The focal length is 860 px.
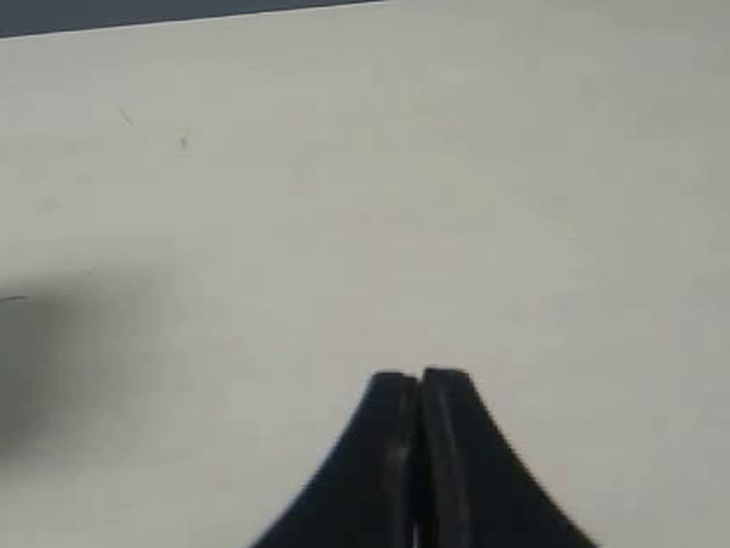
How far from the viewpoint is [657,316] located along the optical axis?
0.369m

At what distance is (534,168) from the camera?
0.461 metres

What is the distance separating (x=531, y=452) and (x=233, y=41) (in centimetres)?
40.7

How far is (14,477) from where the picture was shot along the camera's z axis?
0.342 meters

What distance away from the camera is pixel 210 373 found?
37.1 centimetres

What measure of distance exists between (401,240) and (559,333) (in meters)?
0.096

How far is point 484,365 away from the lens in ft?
1.176

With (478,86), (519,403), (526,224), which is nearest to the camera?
(519,403)

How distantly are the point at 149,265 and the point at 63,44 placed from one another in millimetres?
287

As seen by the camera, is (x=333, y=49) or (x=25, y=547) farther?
(x=333, y=49)

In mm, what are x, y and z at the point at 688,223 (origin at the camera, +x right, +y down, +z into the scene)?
(159, -25, 414)

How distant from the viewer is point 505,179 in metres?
0.456

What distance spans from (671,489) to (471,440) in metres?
0.237

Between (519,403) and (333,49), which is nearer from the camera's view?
(519,403)

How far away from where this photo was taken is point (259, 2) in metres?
0.886

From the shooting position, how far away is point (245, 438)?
343mm

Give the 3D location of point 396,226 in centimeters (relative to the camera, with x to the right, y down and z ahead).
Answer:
(1.6, -2.4, 43.4)

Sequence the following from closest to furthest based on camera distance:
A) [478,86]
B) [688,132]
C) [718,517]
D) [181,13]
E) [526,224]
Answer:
[718,517] < [526,224] < [688,132] < [478,86] < [181,13]

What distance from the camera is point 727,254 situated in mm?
394

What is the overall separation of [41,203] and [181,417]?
0.187 m

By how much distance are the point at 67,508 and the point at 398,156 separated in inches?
9.79

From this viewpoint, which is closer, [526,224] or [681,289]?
[681,289]

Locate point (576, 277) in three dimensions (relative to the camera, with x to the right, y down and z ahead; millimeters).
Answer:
(97, 2, 393)
